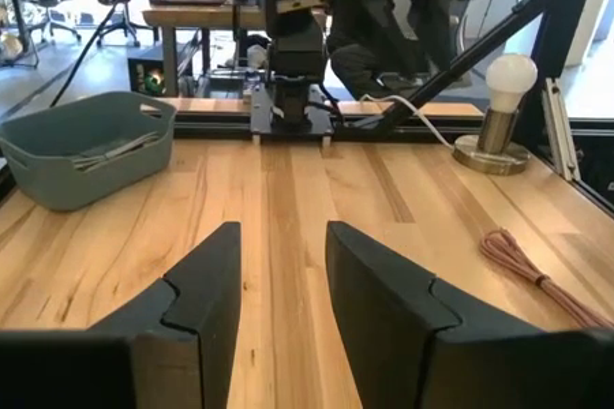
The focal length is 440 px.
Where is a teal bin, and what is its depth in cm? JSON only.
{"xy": [101, 124], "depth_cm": 65.5}
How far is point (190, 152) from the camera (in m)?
0.664
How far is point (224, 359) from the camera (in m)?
0.079
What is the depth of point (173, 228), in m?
0.493
